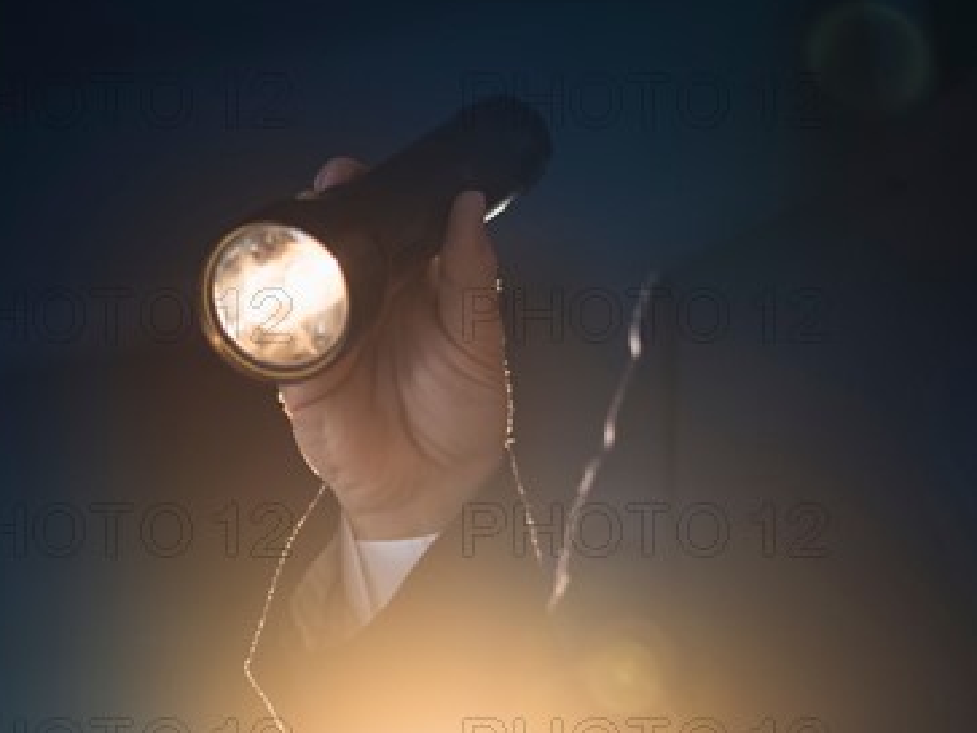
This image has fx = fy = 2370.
### From this vantage point, how far off is the flashlight? A rough figure will do.
928 millimetres

### What is the distance between the flashlight @ (358, 242) and the shirt cuff @ (352, 583), measured point to point? A rough figure will do.
277 millimetres

### How far away from the viewer does the shirt cuff sit? A rough figure will do.
1156 millimetres

### Find the distance between the flashlight lens and the camera. A rough figure will do.
925 millimetres

### What's the as-the-crow-flies distance from the flashlight lens @ (277, 299) to the point at (559, 449)? A rough figure will do.
305 millimetres

### Checking: how far is the point at (479, 634) from my camera right now? A rough figure will do.
1138 millimetres

### Judge whether the point at (559, 449) lies more than 900 millimetres away from the camera.
Yes

### How far is the point at (790, 680) away from the point at (425, 624)? A rough figure will do.
177 millimetres

